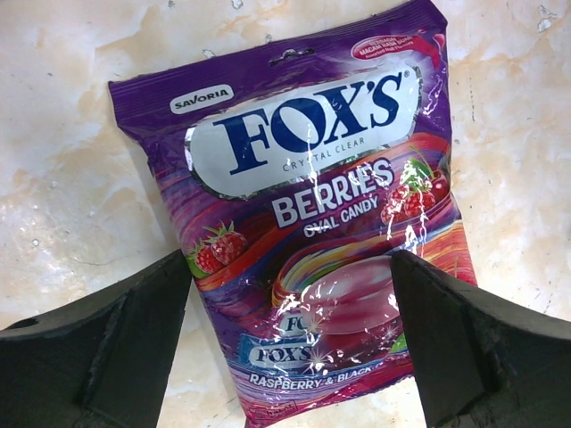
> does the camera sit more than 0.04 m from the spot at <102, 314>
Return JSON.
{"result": true}
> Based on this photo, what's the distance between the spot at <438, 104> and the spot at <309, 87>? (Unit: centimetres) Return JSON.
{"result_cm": 6}
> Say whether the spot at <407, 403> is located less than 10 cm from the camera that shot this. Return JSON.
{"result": false}
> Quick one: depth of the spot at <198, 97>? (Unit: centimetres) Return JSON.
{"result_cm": 13}
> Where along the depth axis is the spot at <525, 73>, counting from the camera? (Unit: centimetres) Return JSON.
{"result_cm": 18}
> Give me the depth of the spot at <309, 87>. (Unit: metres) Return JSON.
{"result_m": 0.13}
